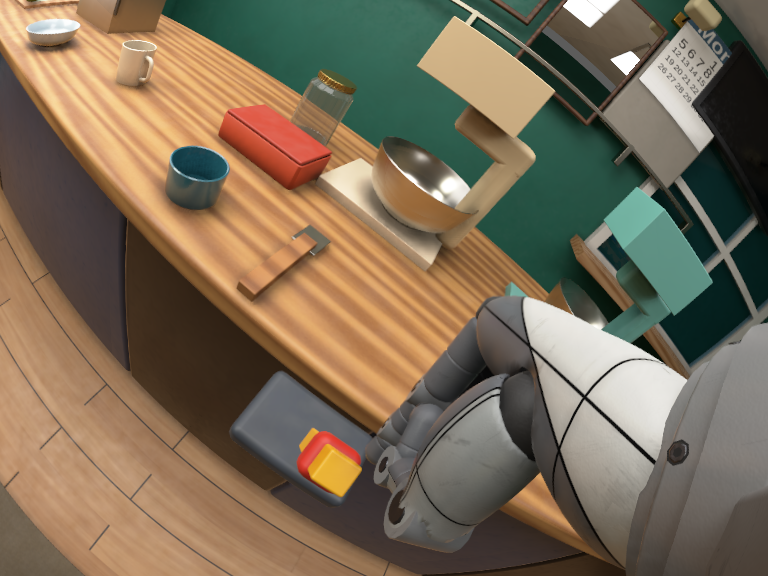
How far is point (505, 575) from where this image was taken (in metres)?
0.83

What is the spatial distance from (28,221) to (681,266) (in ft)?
6.78

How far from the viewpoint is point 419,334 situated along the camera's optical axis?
1.934ft

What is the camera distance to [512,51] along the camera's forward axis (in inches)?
68.92

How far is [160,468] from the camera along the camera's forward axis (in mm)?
875

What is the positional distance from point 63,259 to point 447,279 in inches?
47.59

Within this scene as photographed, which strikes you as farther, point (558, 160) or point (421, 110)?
point (421, 110)

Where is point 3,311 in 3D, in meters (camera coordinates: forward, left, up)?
(0.755, 1.448, -0.089)

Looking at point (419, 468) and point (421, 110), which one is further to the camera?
point (421, 110)

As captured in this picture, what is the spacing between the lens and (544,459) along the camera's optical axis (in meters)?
0.06

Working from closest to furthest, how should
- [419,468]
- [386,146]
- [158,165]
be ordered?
[419,468] → [158,165] → [386,146]

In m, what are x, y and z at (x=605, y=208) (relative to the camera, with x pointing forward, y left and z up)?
(2.025, -1.520, 0.546)

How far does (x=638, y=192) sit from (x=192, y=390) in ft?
3.91

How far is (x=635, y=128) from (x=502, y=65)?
182.2cm

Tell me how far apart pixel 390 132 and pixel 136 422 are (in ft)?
7.44

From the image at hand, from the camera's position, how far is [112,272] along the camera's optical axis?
0.68 metres

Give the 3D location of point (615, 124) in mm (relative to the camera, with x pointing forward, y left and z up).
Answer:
(1632, -1402, 990)

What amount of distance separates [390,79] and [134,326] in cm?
216.0

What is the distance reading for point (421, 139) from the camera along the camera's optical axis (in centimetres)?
226.3

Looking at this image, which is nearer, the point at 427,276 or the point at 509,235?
the point at 427,276

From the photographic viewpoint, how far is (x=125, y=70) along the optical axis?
0.53 meters

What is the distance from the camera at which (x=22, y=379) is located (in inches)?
27.82

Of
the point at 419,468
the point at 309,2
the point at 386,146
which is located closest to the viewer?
the point at 419,468
